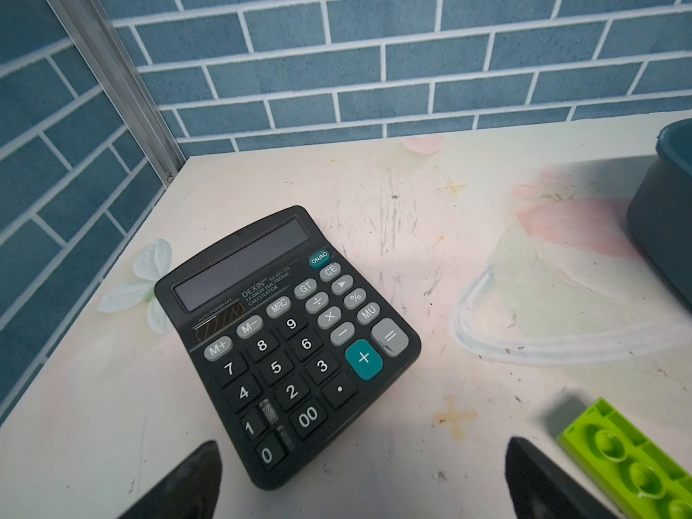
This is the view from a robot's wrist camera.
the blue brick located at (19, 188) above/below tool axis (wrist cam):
up 42 mm
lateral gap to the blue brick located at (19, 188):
left 302 mm
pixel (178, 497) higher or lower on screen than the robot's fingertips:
lower
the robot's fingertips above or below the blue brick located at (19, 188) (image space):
below
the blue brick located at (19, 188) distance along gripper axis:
210 mm
